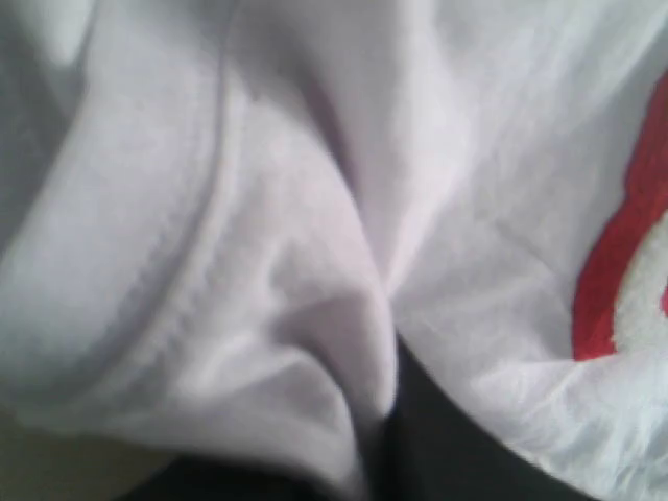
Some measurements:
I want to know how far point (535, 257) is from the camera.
13.8 centimetres
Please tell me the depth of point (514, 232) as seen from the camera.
13.2 centimetres
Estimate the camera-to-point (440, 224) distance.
12.0 centimetres
